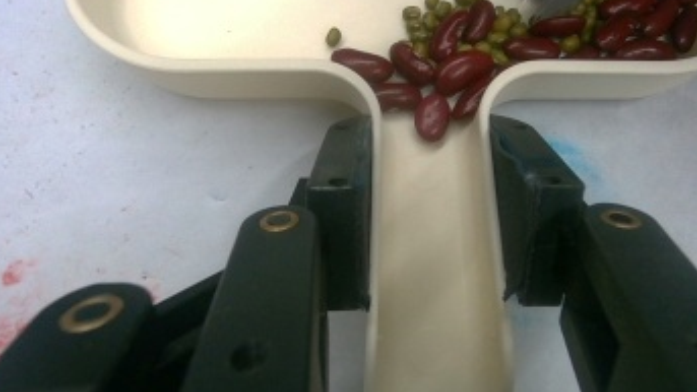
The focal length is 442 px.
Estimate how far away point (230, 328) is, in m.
0.039
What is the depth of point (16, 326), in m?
0.103
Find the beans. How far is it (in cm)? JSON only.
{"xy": [462, 68], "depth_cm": 10.0}
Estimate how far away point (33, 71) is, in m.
0.120
